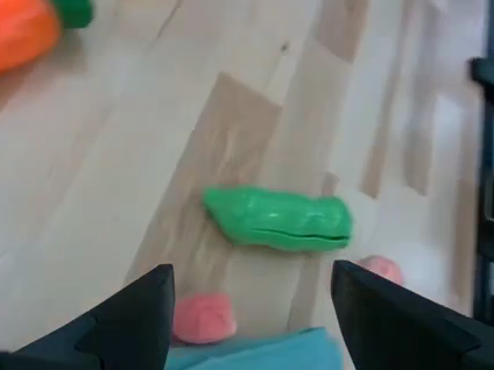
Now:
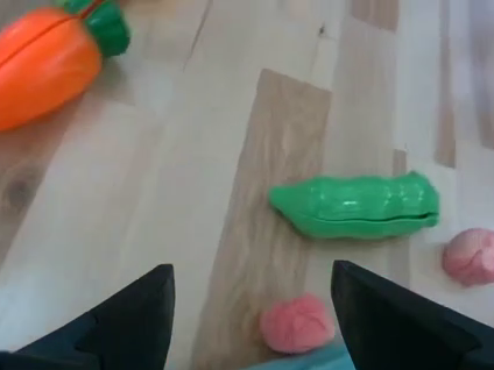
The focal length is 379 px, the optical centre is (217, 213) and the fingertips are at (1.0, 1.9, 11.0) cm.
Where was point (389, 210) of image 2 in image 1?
[307, 227]
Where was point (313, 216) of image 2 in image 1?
[240, 222]
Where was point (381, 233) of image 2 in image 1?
[296, 247]
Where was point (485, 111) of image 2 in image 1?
[411, 152]
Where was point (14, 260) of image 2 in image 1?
out of view
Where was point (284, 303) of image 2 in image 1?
[196, 297]
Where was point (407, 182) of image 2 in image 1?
[328, 205]
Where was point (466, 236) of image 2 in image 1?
[370, 262]
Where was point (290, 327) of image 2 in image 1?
[197, 320]
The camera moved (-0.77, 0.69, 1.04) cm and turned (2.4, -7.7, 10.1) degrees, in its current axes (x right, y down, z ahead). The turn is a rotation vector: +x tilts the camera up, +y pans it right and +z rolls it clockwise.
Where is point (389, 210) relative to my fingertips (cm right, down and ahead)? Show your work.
Same point in image 1: (307, 227)
Lens distortion: small
Without the rotation = (307, 227) rotated by (-2.4, 7.7, -10.1) degrees = (365, 222)
Shift in x = 365 - 389 = -24 px
Pixels from centre = 365 - 217 = 148 px
Depth = (focal length * move right - pixels from centre * move ahead) / shift = (379 * (-0.77) - 148 * 1.04) / (-24) = (-291.83 - 153.92) / (-24) = -445.75 / (-24) = 18.6 cm
Right of the camera = (x - centre x) * depth / focal length = (389 - 217) * 18.6 / 379 = 8.4 cm
Down from the camera = (y - centre y) * depth / focal length = (210 - 213) * 18.6 / 379 = -0.1 cm
Offset = (right, down, depth) - fingertips = (8.4, -0.1, 18.6) - (1.0, 1.9, 11.0) = (7.4, -2.0, 7.6) cm
Would closing now pinch that exact spot? no
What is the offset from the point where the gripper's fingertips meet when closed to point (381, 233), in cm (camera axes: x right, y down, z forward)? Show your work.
Same point in image 1: (296, 247)
Lens distortion: small
Without the rotation = (296, 247) rotated by (-2.4, 7.7, -10.1) degrees = (358, 245)
Shift in x = 358 - 381 = -23 px
Pixels from centre = 358 - 217 = 141 px
Depth = (focal length * move right - pixels from centre * move ahead) / shift = (379 * (-0.77) - 141 * 1.04) / (-23) = (-291.83 - 146.64) / (-23) = -438.47 / (-23) = 19.1 cm
Right of the camera = (x - centre x) * depth / focal length = (381 - 217) * 19.1 / 379 = 8.3 cm
Down from the camera = (y - centre y) * depth / focal length = (233 - 213) * 19.1 / 379 = 1.0 cm
Offset = (right, down, depth) - fingertips = (8.3, 1.0, 19.1) - (1.0, 1.9, 11.0) = (7.3, -0.9, 8.1) cm
Would closing now pinch that exact spot? no
